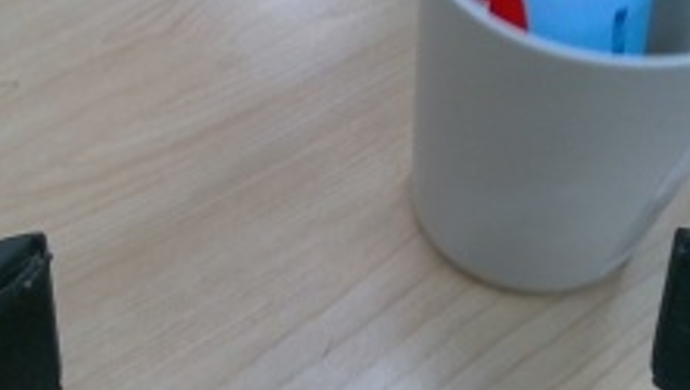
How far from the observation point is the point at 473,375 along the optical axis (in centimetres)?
18.8

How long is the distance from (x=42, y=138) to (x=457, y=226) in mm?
154

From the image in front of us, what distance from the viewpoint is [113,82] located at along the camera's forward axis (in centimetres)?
25.7

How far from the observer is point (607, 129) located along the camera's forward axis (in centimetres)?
13.5

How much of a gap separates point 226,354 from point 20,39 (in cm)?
17.1

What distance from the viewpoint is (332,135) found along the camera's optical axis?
0.239 metres

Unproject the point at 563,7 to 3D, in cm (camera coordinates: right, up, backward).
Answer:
(4.5, 3.9, -14.9)

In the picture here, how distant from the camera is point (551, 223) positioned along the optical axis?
16.9cm

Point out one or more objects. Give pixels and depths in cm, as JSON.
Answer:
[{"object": "mug", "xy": [604, 82], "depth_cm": 12.4}]

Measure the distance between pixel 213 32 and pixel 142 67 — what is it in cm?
3.2

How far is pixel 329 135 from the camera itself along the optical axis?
0.784ft

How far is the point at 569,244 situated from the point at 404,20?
130mm

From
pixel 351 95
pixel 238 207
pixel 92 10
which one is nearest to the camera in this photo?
pixel 238 207

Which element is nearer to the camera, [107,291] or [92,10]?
[107,291]

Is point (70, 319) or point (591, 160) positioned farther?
point (70, 319)

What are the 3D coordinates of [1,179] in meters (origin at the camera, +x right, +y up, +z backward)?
(-0.122, 0.006, -0.231)

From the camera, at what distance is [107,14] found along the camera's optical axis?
280 millimetres

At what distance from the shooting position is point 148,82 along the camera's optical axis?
25.6 centimetres
